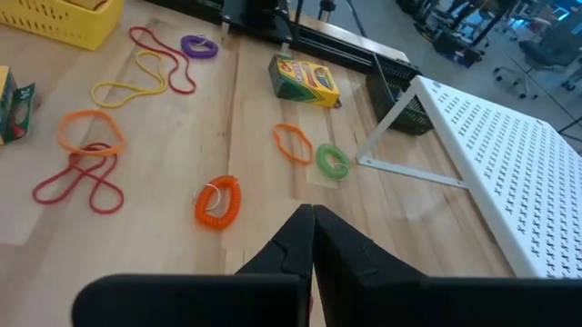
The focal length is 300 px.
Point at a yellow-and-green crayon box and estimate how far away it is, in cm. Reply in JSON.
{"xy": [304, 83], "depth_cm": 43.1}
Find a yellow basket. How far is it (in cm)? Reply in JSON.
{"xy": [53, 18], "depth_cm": 31.8}
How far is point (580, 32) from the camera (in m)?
3.273
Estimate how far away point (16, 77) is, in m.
0.290
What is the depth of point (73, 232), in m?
0.223
